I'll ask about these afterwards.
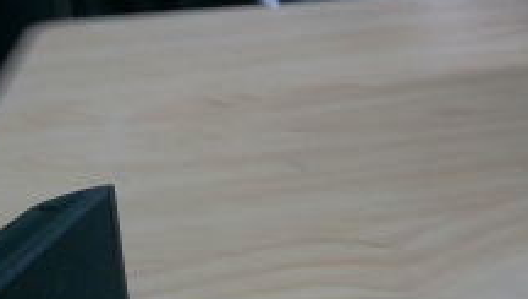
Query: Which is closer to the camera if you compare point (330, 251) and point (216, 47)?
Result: Point (330, 251) is the nearer one.
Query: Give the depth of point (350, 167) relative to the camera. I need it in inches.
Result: It's 10.5 inches away.
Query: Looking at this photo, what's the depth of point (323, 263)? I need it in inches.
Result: Roughly 8.3 inches.
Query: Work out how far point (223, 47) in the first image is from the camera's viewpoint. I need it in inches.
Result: Estimated at 16.9 inches.
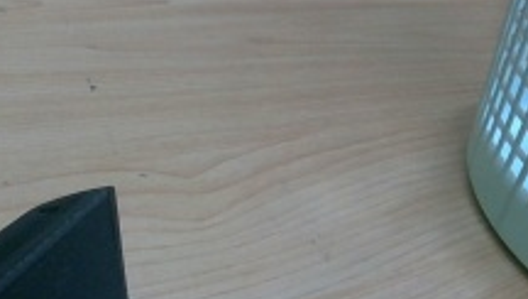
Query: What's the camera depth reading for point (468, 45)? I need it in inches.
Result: That's 14.5 inches.
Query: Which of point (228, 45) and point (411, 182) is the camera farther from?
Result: Point (228, 45).
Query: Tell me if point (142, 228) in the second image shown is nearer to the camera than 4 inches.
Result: Nope
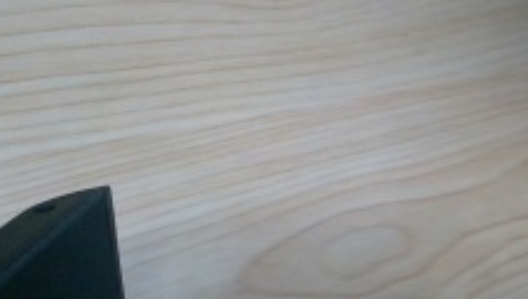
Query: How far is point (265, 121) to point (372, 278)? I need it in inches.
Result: Around 2.1 inches.
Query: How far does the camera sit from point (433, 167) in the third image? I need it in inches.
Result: About 5.7 inches.
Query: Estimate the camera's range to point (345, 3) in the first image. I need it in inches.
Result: Close to 20.3 inches.
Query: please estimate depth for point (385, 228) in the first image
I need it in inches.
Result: Around 8.9 inches.
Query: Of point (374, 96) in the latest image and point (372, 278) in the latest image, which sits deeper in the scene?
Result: Point (374, 96) in the latest image sits farther back.
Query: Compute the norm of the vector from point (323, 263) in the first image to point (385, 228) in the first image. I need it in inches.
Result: Around 1.3 inches, point to point.
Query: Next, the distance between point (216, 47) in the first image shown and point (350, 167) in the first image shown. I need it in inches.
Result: Estimated: 7.9 inches.
